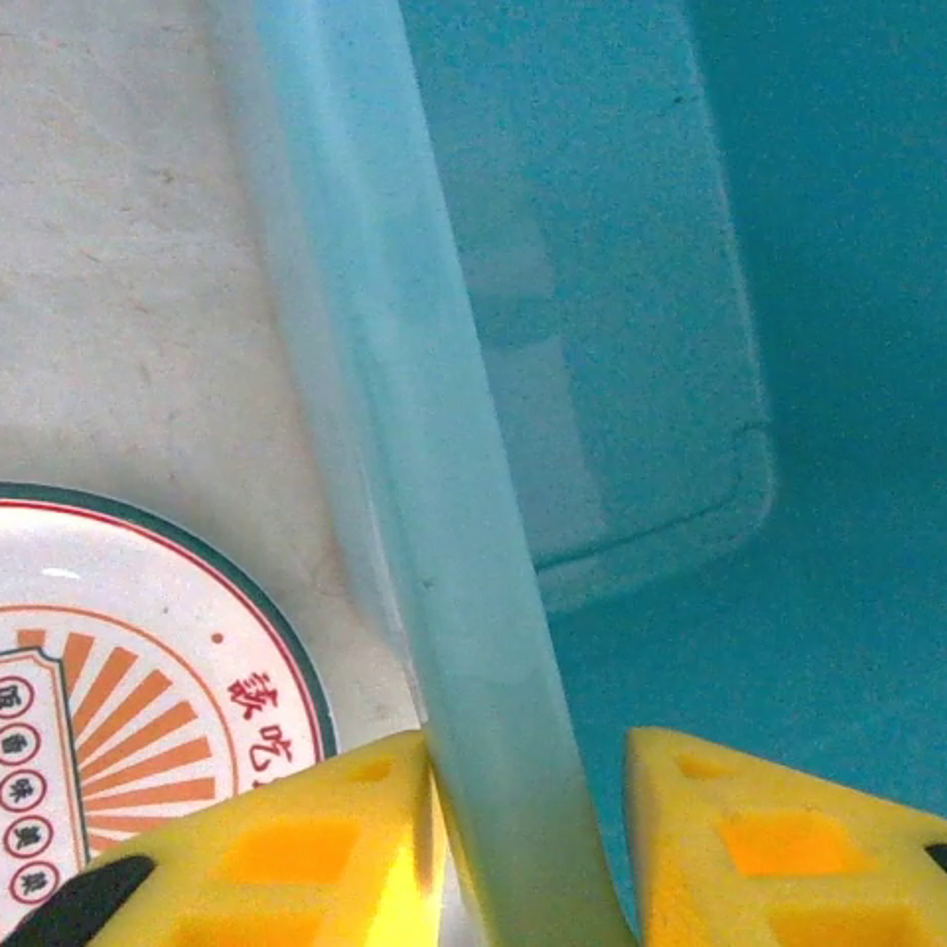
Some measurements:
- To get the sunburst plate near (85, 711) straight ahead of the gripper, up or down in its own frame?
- Down
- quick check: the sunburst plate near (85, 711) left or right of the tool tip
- Left
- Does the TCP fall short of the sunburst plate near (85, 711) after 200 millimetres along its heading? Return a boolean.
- False
